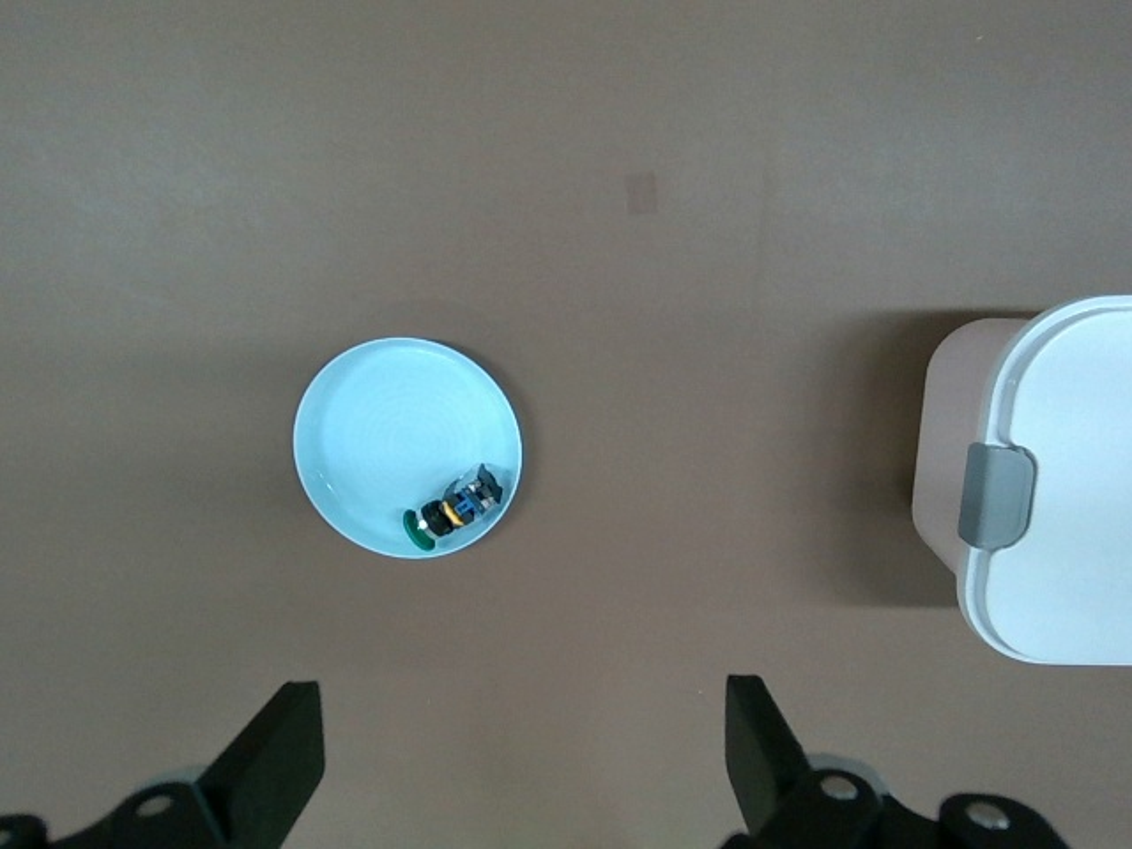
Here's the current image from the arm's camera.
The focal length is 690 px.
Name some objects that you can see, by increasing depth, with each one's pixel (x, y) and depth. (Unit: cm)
white plastic storage box: [1023, 489]; 38.9 cm
small toy figure: [478, 492]; 54.8 cm
light blue plate: [384, 425]; 56.3 cm

